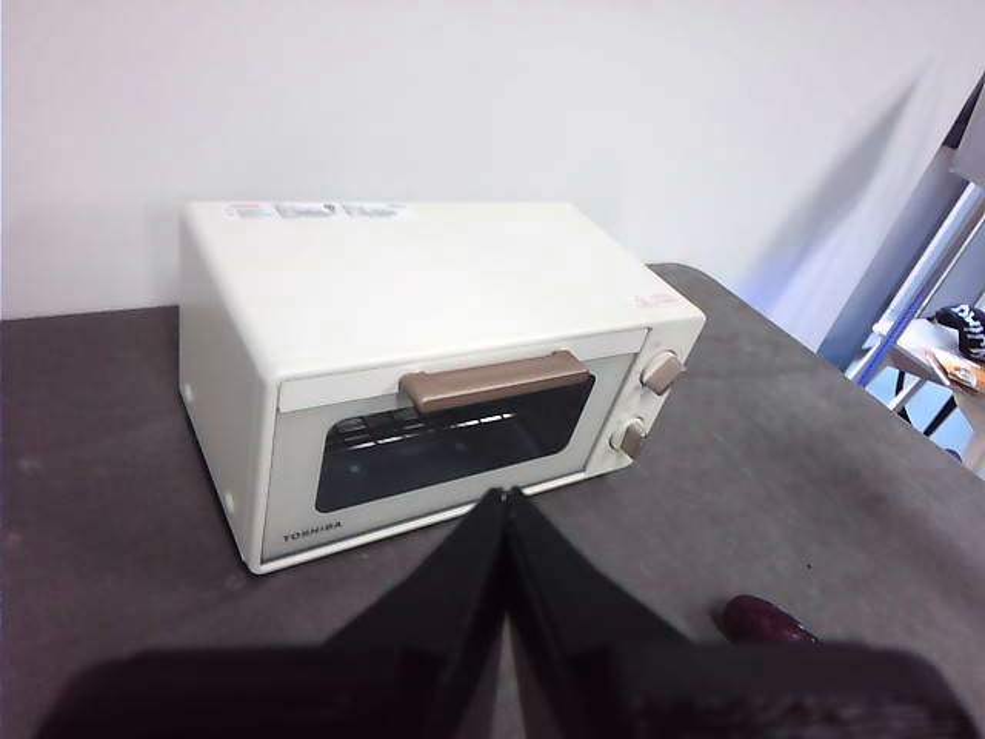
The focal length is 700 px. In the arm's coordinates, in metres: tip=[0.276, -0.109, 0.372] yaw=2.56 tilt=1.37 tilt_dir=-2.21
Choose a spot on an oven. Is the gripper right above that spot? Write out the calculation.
Oven: at (430, 370)
Spot straight below the gripper: below the image
Gap right in the image ≈ -0.011 m
Gap up in the image ≈ 0.282 m
Image right, in the arm's axes = (cos(yaw), sin(yaw)) = (cos(2.56), sin(2.56)) = (-0.836, 0.549)
Image up, in the arm's axes = (-sin(yaw), cos(yaw)) = (-0.549, -0.836)
Move = gap right * image right + gap up * image up = -0.011 * (-0.836, 0.549) + 0.282 * (-0.549, -0.836) = (-0.146, -0.242) m
New position = tip + move = (0.276, -0.109) + (-0.146, -0.242) = (0.130, -0.351) m
Distance to move = sqrt((-0.146)^2 + (-0.242)^2) = 0.283 m
Lined up (within 0.02 m)? 0.283 >= 0.02, so no
